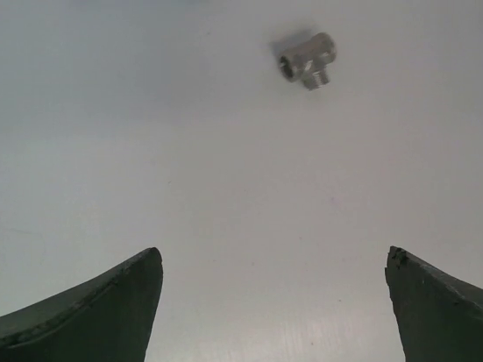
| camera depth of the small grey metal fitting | 12 in |
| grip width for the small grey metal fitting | 2 in |
